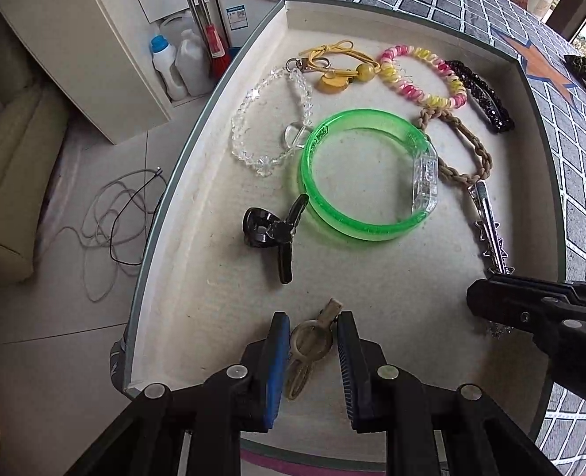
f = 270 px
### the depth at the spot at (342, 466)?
Approximately 3.2 in.

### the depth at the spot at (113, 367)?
Approximately 6.0 in.

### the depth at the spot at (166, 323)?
Approximately 5.1 in.

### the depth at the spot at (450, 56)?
Approximately 6.8 in.

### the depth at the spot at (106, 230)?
Approximately 31.0 in.

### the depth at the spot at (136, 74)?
Approximately 25.0 in.

